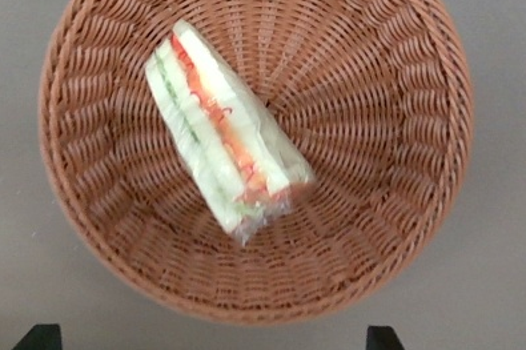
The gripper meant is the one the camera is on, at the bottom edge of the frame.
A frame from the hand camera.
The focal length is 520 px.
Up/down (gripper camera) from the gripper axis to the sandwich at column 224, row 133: Up.
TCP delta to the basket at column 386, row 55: 4 in to the right, 4 in up, 9 in forward.
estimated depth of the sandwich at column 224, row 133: 12 in.
